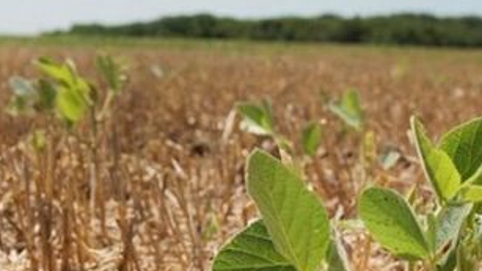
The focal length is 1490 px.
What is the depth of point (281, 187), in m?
0.657
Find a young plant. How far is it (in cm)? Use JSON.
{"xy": [427, 251], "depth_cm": 67.9}
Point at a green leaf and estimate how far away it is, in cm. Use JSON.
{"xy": [289, 212], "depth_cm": 66.3}
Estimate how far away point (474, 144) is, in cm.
71.1
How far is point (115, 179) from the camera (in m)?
1.401
